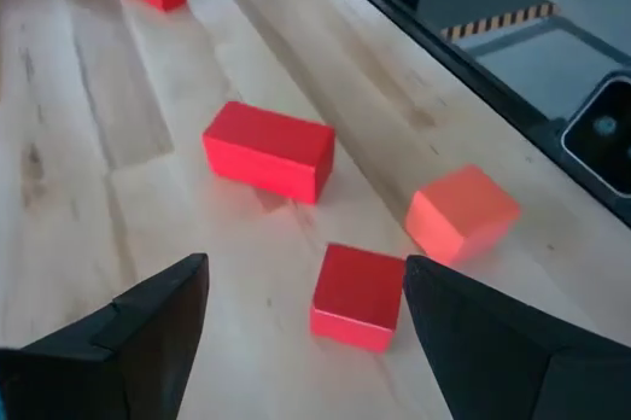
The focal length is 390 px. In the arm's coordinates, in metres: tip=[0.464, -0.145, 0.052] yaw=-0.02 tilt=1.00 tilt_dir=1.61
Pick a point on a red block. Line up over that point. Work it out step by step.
Red block: at (269, 149)
Going straight down, the gripper lands at: (317, 337)
Gap right in the image ~ -0.018 m
Gap up in the image ~ 0.083 m
Image right, in the arm's axes = (cos(yaw), sin(yaw)) = (cos(-0.02), sin(-0.02)) = (1.000, -0.020)
Image up, in the arm's axes = (-sin(yaw), cos(yaw)) = (0.020, 1.000)
Move = gap right * image right + gap up * image up = -0.018 * (1.000, -0.020) + 0.083 * (0.020, 1.000) = (-0.016, 0.083) m
Target = tip + move = (0.464, -0.145) + (-0.016, 0.083) = (0.448, -0.062) m
Length of the move = sqrt((-0.016)**2 + 0.083**2) = 0.085 m
Lined up to begin with (within 0.02 m)? 0.085 >= 0.02, so no
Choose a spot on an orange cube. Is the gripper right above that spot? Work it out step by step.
Orange cube: at (462, 213)
Going straight down, the gripper lands at: (317, 337)
Gap right in the image ~ 0.061 m
Gap up in the image ~ 0.042 m
Image right, in the arm's axes = (cos(yaw), sin(yaw)) = (cos(-0.02), sin(-0.02)) = (1.000, -0.020)
Image up, in the arm's axes = (-sin(yaw), cos(yaw)) = (0.020, 1.000)
Move = gap right * image right + gap up * image up = 0.061 * (1.000, -0.020) + 0.042 * (0.020, 1.000) = (0.062, 0.041) m
Target = tip + move = (0.464, -0.145) + (0.062, 0.041) = (0.526, -0.104) m
Length of the move = sqrt(0.062**2 + 0.041**2) = 0.074 m
Lined up (within 0.02 m)? 0.074 >= 0.02, so no
